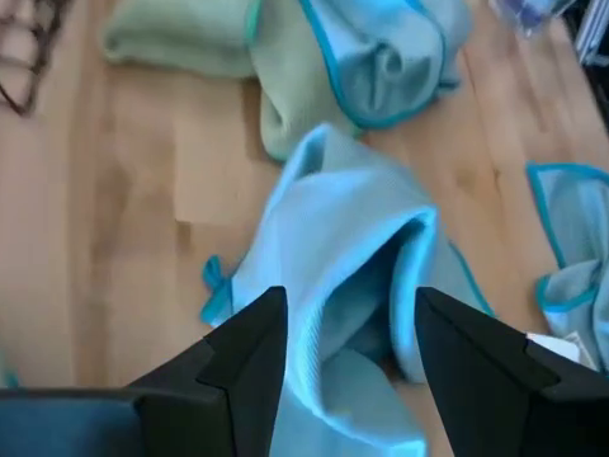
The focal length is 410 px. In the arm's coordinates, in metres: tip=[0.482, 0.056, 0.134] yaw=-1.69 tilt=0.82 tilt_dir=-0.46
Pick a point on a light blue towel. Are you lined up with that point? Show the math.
Light blue towel: at (338, 274)
Where the gripper would land, going straight down: (249, 360)
Error right in the image ≈ 0.016 m
Error up in the image ≈ 0.024 m
Image right, in the arm's axes = (cos(yaw), sin(yaw)) = (cos(-1.69), sin(-1.69)) = (-0.119, -0.993)
Image up, in the arm's axes = (-sin(yaw), cos(yaw)) = (0.993, -0.119)
Move = error right × image right + error up × image up = 0.016 × (-0.119, -0.993) + 0.024 × (0.993, -0.119) = (0.022, -0.019) m
Goal = tip + move = (0.482, 0.056) + (0.022, -0.019) = (0.504, 0.037) m
Distance to move = √(0.022² + (-0.019)²) = 0.029 m
Lined up (within 0.02 m)? 0.029 ≥ 0.02, so no
